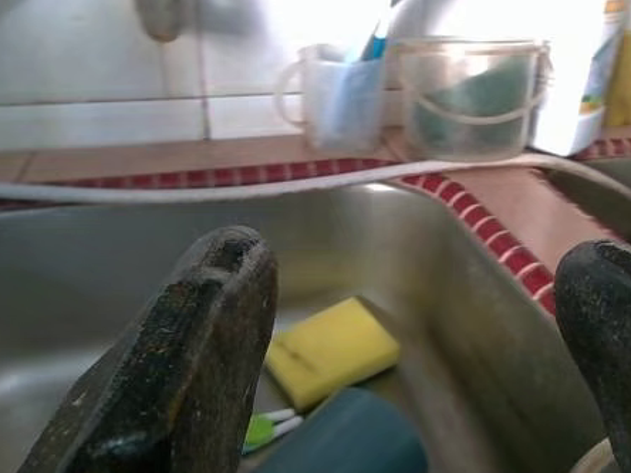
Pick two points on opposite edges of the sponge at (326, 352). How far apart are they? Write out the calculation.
Physical span ~ 9.1 cm
Edges: (276, 378), (381, 326)
Apparent span = sqrt((381 - 276)**2 + (378 - 326)**2) = 117 px
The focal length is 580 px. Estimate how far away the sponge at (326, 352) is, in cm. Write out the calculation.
Distance = focal length * physical span / apparent span = 580 * 9.1 / 117 = 45.1 cm
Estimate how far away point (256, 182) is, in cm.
42.4
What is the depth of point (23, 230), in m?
0.380
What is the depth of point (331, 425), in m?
0.330
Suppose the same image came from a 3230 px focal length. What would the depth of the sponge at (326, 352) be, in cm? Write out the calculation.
Distance = focal length * physical span / apparent span = 3230 * 9.1 / 117 = 251.2 cm
